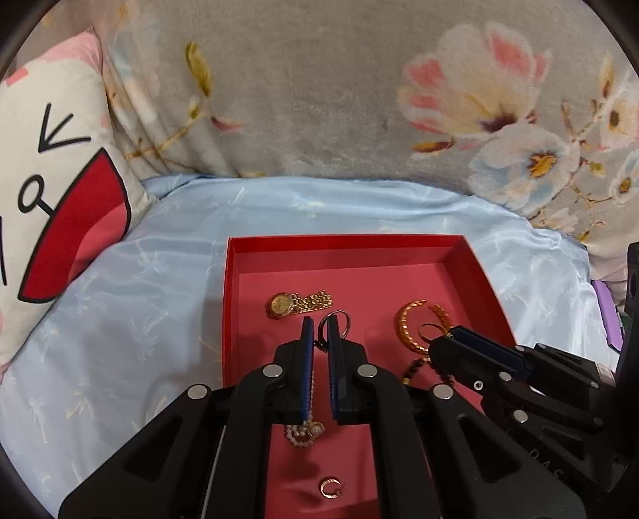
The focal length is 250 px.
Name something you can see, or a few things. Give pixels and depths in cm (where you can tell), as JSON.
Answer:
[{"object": "dark bead bracelet", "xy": [415, 367]}, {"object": "gold bangle", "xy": [409, 331]}, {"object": "small gold earring", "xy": [331, 488]}, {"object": "silver hoop", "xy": [348, 322]}, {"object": "red box", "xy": [347, 240], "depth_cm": 21.8}, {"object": "gold watch", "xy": [297, 303], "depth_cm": 21.1}]

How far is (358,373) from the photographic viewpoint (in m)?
0.077

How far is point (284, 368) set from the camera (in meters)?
0.081

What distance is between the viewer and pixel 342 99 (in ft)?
0.738

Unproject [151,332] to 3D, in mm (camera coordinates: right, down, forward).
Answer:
(-149, 65, 174)

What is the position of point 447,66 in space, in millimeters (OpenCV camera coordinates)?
(133, -200, 170)

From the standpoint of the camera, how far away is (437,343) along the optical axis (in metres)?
0.119

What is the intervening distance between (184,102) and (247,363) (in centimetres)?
29.0

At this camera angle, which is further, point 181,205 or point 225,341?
point 181,205

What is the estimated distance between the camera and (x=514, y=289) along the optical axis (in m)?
0.254

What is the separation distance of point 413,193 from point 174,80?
0.336m

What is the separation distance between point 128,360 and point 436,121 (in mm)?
404

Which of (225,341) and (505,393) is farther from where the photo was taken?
(225,341)

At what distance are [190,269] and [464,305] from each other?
0.952 ft

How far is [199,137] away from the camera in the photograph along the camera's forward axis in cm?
25.8

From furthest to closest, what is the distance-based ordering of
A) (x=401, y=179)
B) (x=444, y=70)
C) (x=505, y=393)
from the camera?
(x=401, y=179), (x=444, y=70), (x=505, y=393)

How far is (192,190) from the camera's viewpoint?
0.917ft

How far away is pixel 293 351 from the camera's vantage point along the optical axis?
92mm
